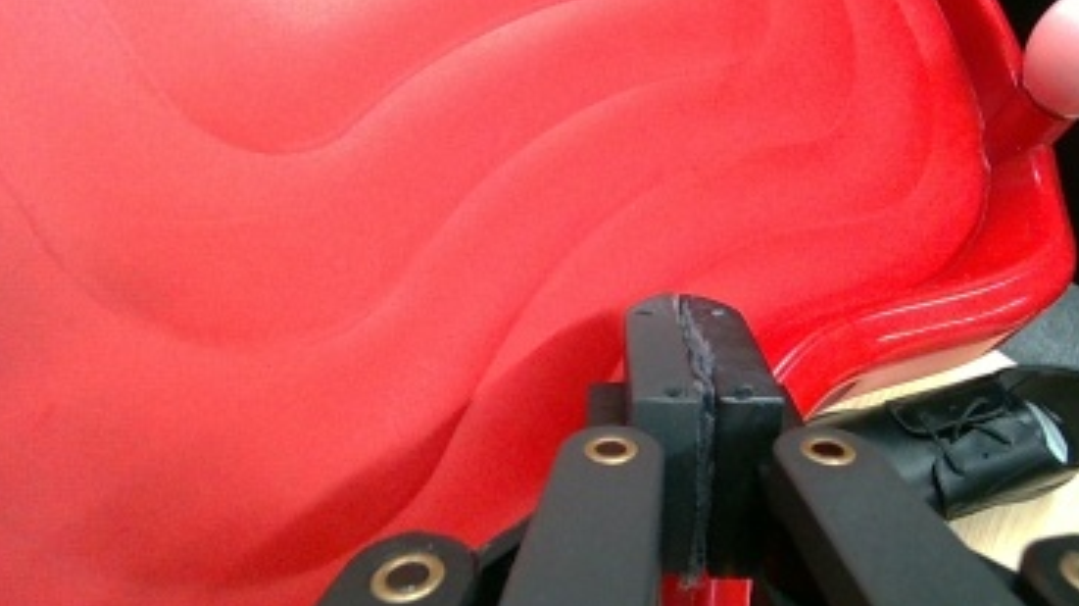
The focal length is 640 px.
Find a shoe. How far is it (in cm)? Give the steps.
Pixel: (992, 436)
Edge pixels: (961, 383), (992, 503)
Size in the image = sqrt((992 - 961)^2 + (503 - 383)^2) = 124 px
Actual size: about 7.8 cm
Distance = focal length * actual size / size in the image = 640 * 7.8 / 124 = 40.3 cm
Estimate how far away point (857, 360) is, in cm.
11.8
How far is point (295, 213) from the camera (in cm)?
8.5
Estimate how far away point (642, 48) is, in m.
0.119
